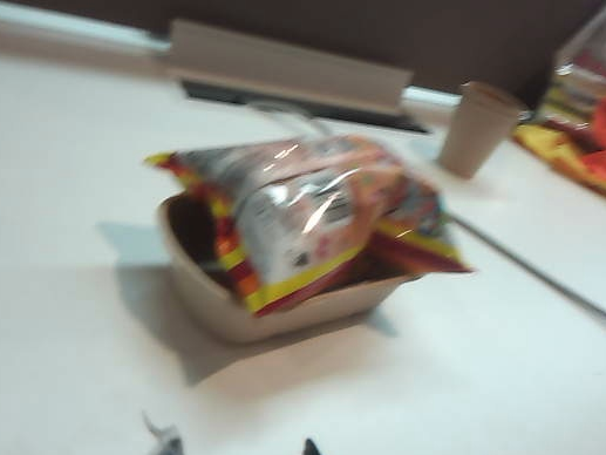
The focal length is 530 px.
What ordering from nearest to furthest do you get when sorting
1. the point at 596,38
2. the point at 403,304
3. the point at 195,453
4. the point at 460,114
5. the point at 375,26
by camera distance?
1. the point at 195,453
2. the point at 403,304
3. the point at 460,114
4. the point at 375,26
5. the point at 596,38

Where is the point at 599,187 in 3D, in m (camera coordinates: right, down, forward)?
(0.449, -0.061, 0.823)

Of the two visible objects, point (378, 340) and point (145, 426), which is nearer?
point (145, 426)

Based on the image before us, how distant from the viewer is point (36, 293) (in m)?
0.297

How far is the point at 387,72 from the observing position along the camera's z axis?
795 millimetres

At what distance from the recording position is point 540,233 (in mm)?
616

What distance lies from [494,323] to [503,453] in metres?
0.131

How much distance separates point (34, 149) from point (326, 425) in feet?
0.997

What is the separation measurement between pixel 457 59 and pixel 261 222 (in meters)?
0.710

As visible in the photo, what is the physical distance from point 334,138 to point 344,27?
48.1 centimetres

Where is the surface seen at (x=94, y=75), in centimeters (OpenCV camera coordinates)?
(-21.8, -15.8, 55.9)

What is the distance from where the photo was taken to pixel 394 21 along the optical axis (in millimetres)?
780

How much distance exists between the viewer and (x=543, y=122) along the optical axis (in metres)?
0.908

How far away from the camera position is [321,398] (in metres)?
0.305

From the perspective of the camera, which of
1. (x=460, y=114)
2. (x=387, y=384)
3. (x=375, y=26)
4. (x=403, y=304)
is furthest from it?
(x=375, y=26)

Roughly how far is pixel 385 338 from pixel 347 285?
67mm

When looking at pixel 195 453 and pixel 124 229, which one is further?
pixel 124 229

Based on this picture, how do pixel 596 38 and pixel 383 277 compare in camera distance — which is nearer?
pixel 383 277

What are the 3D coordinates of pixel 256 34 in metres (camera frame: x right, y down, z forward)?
(-0.062, -0.253, 0.708)

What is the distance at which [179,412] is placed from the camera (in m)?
0.266

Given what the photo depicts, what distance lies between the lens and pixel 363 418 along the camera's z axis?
0.304 m

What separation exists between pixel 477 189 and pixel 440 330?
313mm

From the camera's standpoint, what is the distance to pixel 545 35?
91.5 cm
